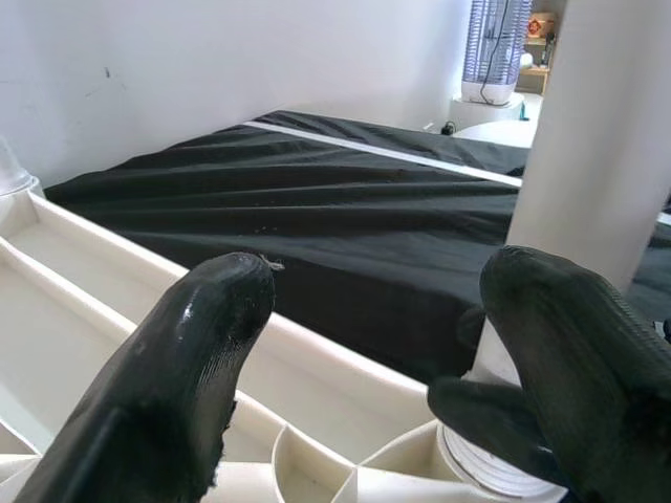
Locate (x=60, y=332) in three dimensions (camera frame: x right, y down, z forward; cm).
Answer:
(-16.5, 4.8, 24.8)

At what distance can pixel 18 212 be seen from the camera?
0.346 metres

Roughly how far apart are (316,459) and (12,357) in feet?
0.630

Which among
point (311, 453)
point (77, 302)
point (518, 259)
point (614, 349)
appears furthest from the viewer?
point (77, 302)

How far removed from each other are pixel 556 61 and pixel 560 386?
0.302 ft

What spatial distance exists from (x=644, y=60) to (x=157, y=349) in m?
0.125

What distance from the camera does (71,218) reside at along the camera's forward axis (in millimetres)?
314

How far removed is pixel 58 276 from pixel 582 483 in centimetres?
30.0

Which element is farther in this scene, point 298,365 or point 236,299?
point 298,365

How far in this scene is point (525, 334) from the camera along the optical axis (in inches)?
3.17

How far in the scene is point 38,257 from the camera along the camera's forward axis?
30.4 cm

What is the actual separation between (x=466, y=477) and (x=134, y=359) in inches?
5.19

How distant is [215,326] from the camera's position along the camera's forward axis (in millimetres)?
69

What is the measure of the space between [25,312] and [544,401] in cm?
29.9

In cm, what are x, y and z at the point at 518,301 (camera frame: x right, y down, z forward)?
(3.4, 1.0, 8.3)

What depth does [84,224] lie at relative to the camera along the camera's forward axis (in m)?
0.304

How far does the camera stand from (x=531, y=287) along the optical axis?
79 mm

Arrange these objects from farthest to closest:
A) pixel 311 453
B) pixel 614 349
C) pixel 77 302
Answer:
pixel 77 302 → pixel 311 453 → pixel 614 349

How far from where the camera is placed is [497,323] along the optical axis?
94 millimetres

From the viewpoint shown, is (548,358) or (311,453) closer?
(548,358)

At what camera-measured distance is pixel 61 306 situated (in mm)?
264

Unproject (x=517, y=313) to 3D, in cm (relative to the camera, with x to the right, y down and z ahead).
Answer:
(3.4, 1.2, 8.3)

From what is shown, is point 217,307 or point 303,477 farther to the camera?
point 303,477
